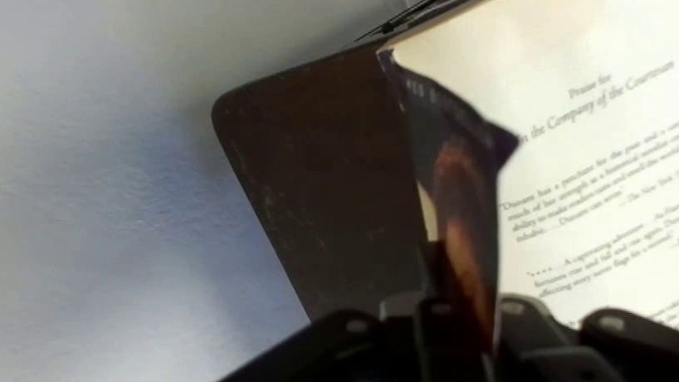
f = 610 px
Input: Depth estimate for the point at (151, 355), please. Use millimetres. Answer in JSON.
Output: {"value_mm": 720}
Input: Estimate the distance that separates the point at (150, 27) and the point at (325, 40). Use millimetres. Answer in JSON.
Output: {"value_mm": 337}
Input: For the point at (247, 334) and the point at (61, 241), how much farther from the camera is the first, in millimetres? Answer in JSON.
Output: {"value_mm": 183}
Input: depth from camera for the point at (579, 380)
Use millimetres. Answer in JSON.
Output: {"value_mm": 96}
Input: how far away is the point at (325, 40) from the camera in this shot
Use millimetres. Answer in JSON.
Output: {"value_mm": 1017}
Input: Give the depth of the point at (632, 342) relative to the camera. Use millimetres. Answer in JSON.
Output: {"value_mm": 114}
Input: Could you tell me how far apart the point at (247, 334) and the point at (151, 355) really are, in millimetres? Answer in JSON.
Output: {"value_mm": 148}
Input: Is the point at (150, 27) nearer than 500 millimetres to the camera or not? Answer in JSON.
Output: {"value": false}
